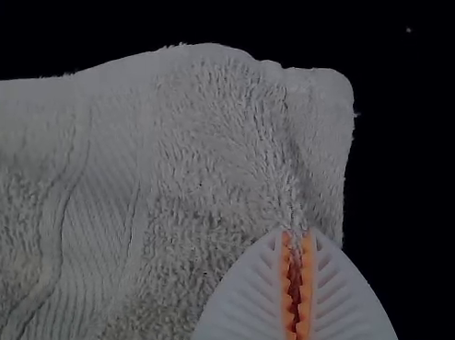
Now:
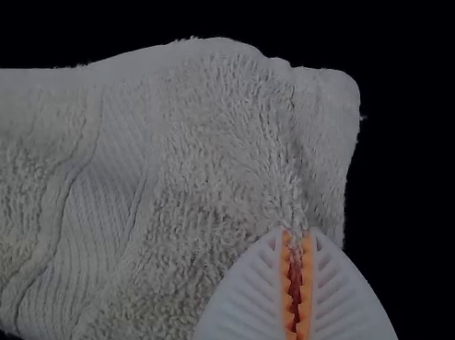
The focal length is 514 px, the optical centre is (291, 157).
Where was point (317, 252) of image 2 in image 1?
moved
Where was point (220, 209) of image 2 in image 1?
moved
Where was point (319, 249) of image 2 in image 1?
moved
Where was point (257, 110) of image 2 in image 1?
moved
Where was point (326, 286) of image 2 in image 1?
moved
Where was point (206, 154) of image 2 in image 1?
moved
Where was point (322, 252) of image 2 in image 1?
moved
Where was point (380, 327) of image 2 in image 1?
on the gripper
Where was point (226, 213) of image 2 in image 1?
moved
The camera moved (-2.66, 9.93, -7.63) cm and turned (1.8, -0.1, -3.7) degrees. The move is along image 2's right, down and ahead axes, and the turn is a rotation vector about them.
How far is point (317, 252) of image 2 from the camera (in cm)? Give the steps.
Same point in image 1: it moved, so can't triangulate
Depth ≈ 11.9 cm
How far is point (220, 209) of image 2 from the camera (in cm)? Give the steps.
Same point in image 1: it moved, so can't triangulate
Depth ≈ 15.2 cm
